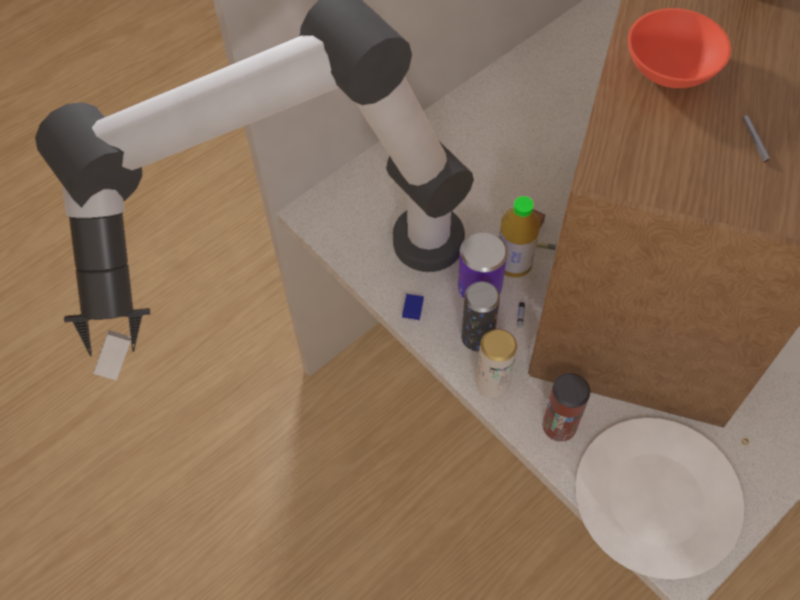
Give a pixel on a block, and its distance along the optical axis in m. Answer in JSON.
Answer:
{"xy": [112, 355], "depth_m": 1.194}

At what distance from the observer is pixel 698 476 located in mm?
1332

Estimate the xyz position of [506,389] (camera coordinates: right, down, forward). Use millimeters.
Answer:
(163, 137, 1395)

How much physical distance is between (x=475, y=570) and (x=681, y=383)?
793 mm

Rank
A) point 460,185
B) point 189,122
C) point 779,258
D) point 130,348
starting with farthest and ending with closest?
point 130,348, point 460,185, point 189,122, point 779,258

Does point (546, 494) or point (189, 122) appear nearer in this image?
point (189, 122)

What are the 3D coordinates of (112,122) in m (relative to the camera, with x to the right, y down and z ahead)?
(-0.347, -0.214, 1.097)

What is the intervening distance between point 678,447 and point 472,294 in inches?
15.03

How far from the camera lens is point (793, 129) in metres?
1.066

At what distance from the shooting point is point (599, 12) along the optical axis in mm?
1839

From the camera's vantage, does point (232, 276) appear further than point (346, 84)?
Yes

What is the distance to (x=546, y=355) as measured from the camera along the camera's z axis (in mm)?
1353

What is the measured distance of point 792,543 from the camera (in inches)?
75.86

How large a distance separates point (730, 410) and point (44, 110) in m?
2.083

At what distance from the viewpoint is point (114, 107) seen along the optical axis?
259.4 centimetres

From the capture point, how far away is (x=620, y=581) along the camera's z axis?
189.3cm

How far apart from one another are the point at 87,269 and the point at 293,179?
50.4cm

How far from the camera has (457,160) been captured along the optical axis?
1367 mm
